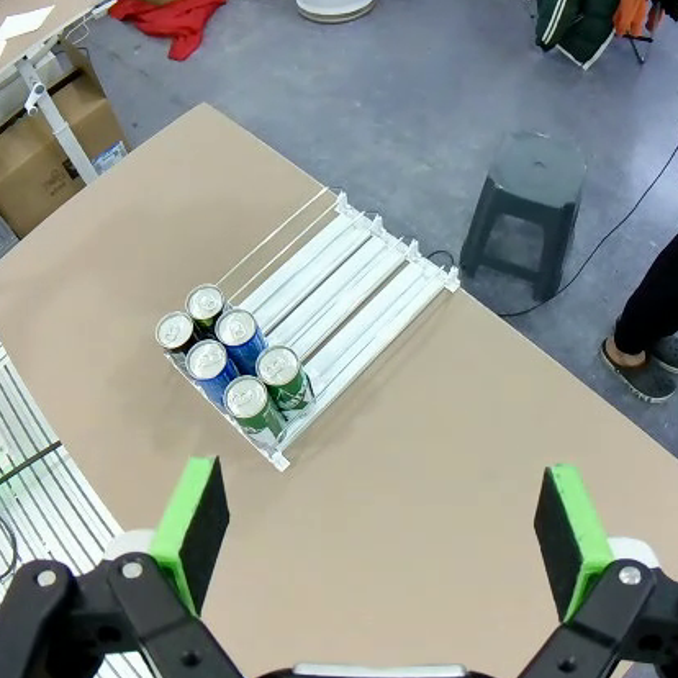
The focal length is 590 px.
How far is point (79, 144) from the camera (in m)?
1.944
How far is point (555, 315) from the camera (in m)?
1.847
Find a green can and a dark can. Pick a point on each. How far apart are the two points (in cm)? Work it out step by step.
Green can: pixel (280, 370), depth ≈ 67.5 cm
Dark can: pixel (212, 369), depth ≈ 68.1 cm
Difference across the image ≈ 8.4 cm
Depth difference = 68.1 - 67.5 = 0.6 cm
Distance = √(difference across the image² + depth difference²) = √(8.4² + 0.6²) = 8.4 cm
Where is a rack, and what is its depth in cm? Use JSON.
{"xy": [357, 284], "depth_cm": 88.3}
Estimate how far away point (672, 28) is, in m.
2.565
